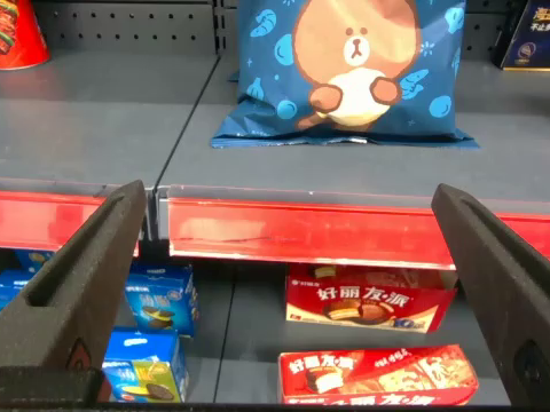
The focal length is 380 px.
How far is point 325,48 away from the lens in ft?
0.926

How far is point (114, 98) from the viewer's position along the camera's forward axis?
1.236ft

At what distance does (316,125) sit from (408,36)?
95 millimetres

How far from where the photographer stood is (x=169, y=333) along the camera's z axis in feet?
1.672

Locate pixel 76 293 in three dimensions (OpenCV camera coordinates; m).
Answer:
(-0.041, 0.018, 0.077)

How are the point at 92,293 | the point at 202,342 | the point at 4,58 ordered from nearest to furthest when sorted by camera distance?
the point at 92,293
the point at 4,58
the point at 202,342

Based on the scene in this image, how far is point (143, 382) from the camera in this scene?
501 millimetres

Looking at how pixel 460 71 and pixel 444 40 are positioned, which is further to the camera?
pixel 460 71

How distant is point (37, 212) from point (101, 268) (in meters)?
0.224

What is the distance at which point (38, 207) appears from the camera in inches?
10.50

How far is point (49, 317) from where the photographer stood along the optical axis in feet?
0.231

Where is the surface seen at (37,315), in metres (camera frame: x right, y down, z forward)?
(-0.046, 0.021, 0.071)

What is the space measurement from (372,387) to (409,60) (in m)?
0.389

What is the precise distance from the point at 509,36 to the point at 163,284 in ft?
1.835

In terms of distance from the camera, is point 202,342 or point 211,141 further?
point 202,342

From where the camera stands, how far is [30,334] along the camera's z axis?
67 mm

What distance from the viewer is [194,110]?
0.364 metres

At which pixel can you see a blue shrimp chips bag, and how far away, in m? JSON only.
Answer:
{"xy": [342, 69], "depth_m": 0.288}
